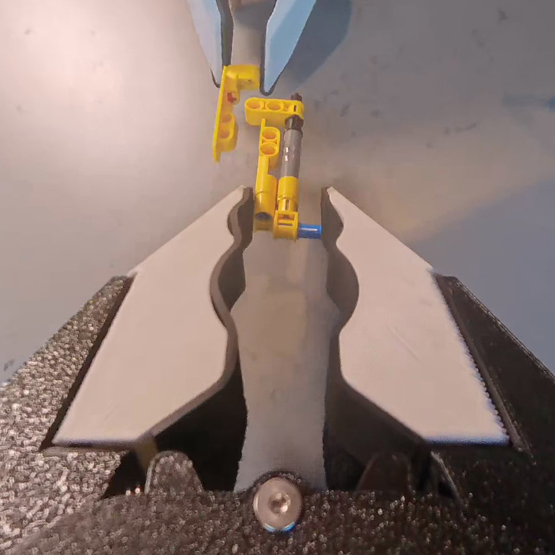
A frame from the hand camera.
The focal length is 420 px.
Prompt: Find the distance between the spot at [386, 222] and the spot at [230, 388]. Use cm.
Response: About 12.1 cm

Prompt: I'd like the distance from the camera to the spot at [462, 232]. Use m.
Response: About 0.168 m

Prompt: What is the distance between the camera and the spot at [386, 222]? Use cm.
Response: About 17.4 cm

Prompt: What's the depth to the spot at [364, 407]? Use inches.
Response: About 2.8 in

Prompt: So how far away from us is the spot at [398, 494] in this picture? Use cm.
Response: About 5.9 cm

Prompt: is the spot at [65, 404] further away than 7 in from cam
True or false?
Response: False

